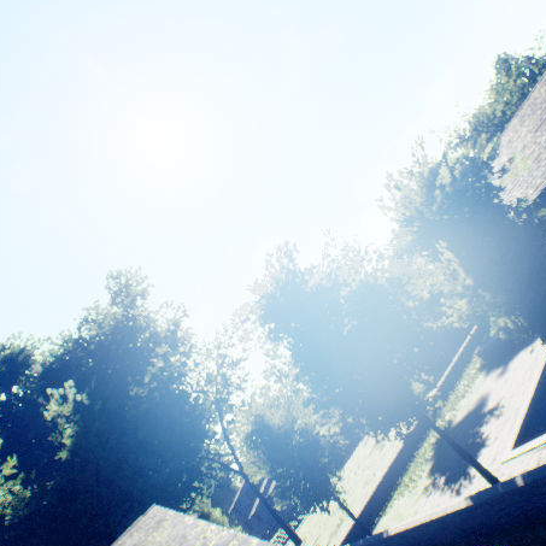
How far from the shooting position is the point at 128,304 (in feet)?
157

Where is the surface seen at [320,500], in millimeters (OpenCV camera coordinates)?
(2221, 10123, 18366)

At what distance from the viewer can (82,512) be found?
28540 millimetres

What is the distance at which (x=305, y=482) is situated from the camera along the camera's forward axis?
1809 centimetres

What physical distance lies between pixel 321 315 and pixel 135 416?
27.9 meters

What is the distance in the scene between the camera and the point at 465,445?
49.8 ft

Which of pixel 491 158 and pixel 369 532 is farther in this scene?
pixel 369 532

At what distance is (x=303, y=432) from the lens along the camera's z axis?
1826 centimetres

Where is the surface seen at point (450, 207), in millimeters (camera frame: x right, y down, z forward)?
(3411, -1269, 7067)

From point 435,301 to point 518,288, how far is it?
64.4 feet

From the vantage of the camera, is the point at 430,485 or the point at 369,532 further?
the point at 369,532

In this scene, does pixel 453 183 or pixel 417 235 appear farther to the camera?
pixel 417 235

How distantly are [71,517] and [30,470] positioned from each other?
1369cm

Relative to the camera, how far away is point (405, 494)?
1778 centimetres

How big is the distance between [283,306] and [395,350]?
3520 mm

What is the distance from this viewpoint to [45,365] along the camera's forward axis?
41.6 m

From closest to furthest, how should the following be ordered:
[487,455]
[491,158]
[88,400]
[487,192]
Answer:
[491,158]
[487,192]
[487,455]
[88,400]

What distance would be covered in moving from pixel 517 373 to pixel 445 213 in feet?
39.4

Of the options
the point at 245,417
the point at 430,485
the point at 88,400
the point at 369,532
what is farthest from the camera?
the point at 88,400

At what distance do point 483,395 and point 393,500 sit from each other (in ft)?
21.4

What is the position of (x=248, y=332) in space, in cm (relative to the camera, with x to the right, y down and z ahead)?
(-67, 171, 1195)

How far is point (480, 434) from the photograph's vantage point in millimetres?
14578

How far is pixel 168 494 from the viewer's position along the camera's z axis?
37791 millimetres
